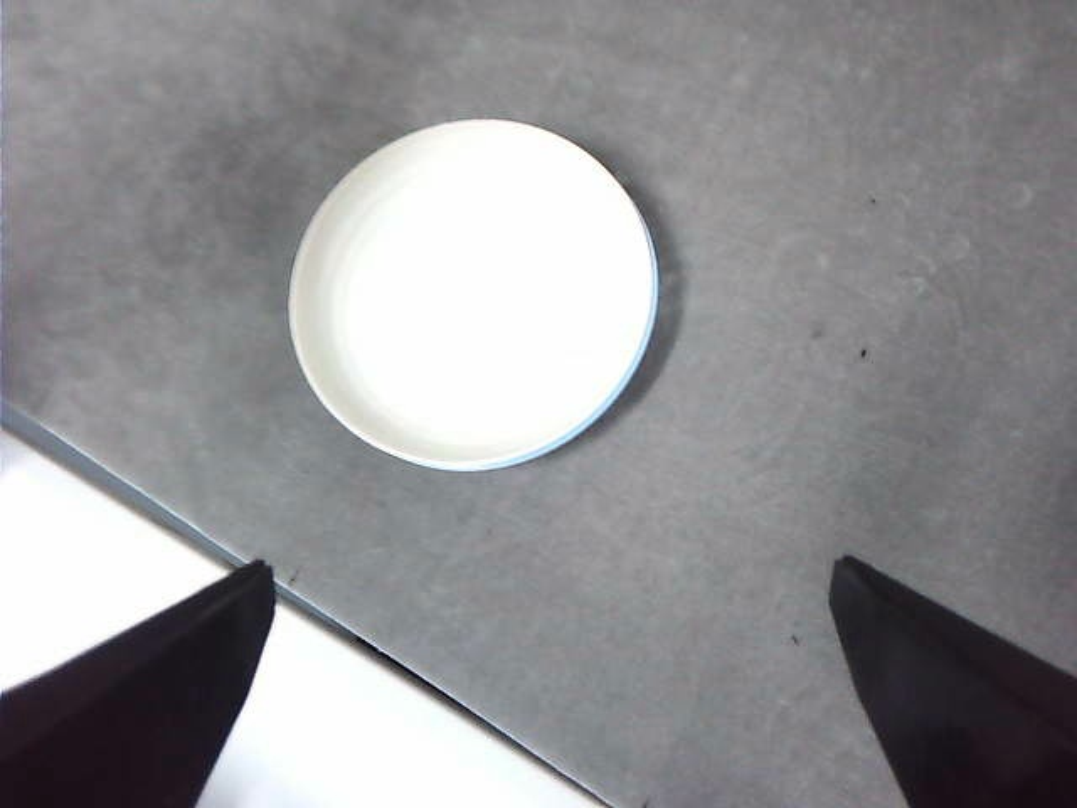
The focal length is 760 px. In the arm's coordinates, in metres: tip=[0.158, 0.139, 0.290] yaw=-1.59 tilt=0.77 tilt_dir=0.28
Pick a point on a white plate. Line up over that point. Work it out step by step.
White plate: at (473, 303)
Where the gripper would land: (702, 651)
Error right in the picture ≈ -0.118 m
Error up in the picture ≈ 0.192 m
Picture right, in the arm's axes = (cos(yaw), sin(yaw)) = (cos(-1.59), sin(-1.59)) = (-0.019, -1.000)
Picture up, in the arm's axes = (-sin(yaw), cos(yaw)) = (1.000, -0.019)
Move = error right × picture right + error up × picture up = -0.118 × (-0.019, -1.000) + 0.192 × (1.000, -0.019) = (0.194, 0.114) m
New position = tip + move = (0.158, 0.139) + (0.194, 0.114) = (0.352, 0.253) m
Length of the move = √(0.194² + 0.114²) = 0.225 m
Lined up already (within 0.02 m)? 0.225 ≥ 0.02, so no
